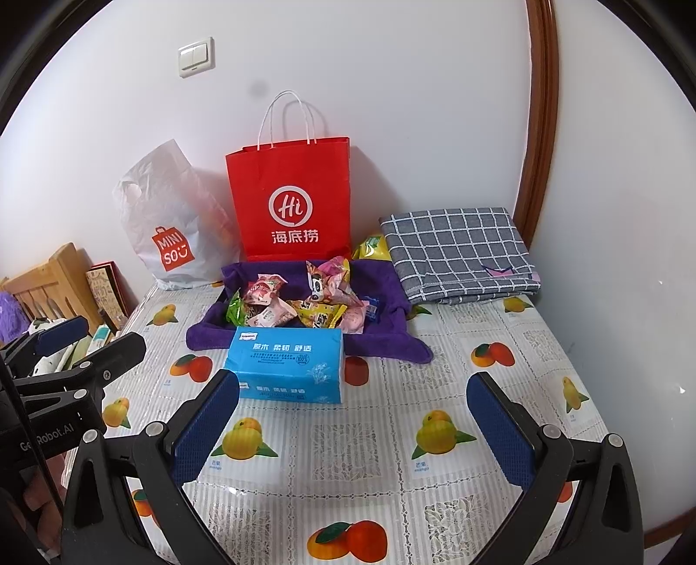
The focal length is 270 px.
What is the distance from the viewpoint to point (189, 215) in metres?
0.429

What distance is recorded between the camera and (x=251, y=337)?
349 millimetres

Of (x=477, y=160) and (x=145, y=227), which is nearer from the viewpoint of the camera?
(x=145, y=227)

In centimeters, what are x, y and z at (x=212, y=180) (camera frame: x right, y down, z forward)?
(-33.5, -27.4, 52.8)

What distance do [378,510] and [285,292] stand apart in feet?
1.358

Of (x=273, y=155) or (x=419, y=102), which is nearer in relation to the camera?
(x=273, y=155)

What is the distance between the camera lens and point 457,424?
30.3 cm

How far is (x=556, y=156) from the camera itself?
45.0 centimetres

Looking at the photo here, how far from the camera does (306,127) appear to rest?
48.2cm

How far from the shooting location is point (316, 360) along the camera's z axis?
0.322 metres

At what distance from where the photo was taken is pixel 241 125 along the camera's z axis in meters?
0.458

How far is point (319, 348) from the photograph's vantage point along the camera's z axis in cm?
33.5

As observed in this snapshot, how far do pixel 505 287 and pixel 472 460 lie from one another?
1.178 feet

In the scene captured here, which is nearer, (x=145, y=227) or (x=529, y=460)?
(x=529, y=460)

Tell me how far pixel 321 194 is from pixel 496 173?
44.7 centimetres

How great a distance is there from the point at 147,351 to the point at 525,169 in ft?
3.139

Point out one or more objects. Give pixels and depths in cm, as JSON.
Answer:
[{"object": "red paper bag", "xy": [292, 200], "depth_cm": 46.9}, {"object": "purple cloth", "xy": [209, 335], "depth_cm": 38.9}, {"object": "blue tissue pack", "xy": [287, 365], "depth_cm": 31.5}, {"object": "fruit-patterned table cover", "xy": [348, 456], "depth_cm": 27.6}, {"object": "white plastic bag", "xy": [170, 235], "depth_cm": 44.8}, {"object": "folded checked cloth", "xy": [457, 252], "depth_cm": 55.1}]

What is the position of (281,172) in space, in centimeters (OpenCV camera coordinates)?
(-13.0, -22.3, 43.5)
